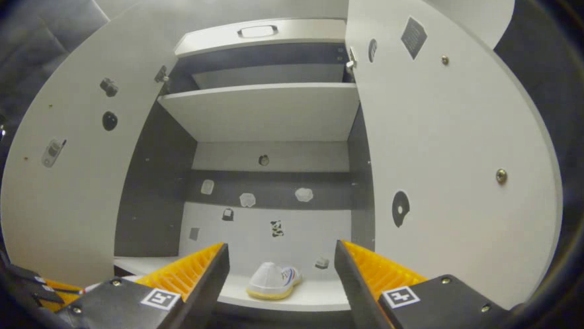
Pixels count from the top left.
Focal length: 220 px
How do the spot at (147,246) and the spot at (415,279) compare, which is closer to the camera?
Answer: the spot at (415,279)
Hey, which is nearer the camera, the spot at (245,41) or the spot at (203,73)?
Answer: the spot at (245,41)
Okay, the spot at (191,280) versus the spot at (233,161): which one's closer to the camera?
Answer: the spot at (191,280)
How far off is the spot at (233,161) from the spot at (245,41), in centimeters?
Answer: 41.4 centimetres
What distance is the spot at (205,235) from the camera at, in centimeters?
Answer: 56.4 centimetres
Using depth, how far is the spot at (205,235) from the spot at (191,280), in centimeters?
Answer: 54.6 centimetres
